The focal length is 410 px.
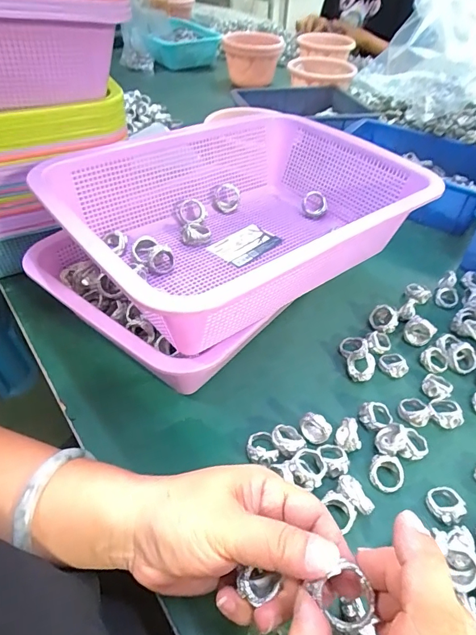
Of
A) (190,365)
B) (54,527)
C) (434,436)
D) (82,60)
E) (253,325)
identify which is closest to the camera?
(54,527)

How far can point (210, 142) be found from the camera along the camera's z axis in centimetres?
42.7

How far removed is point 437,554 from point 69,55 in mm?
487

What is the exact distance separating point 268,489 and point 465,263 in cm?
44.4

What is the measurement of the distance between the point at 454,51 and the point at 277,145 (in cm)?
52.6

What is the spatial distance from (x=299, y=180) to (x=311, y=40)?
0.864 metres

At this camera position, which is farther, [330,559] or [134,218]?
[134,218]

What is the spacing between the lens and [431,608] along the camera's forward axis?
0.455 ft

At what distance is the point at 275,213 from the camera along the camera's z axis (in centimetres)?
47.1

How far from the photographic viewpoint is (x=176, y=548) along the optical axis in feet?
0.643

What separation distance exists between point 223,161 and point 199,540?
15.42 inches

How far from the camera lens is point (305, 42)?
108.5cm

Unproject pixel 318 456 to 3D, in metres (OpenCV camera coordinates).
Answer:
(0.063, 0.110, 0.321)

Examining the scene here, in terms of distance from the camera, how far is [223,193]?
1.462ft

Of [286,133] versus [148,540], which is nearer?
[148,540]

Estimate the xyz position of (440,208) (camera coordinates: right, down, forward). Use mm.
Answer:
(291, -156, 585)

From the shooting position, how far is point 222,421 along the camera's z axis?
35.6 centimetres

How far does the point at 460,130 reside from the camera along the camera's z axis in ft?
2.232

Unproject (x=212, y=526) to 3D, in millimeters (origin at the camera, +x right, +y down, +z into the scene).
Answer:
(-12, 100, 194)

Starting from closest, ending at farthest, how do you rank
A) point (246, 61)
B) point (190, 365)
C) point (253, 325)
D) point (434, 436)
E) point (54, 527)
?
1. point (54, 527)
2. point (190, 365)
3. point (253, 325)
4. point (434, 436)
5. point (246, 61)

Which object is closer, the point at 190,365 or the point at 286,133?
the point at 190,365

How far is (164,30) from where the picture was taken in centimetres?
122.2

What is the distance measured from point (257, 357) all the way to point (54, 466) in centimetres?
21.7
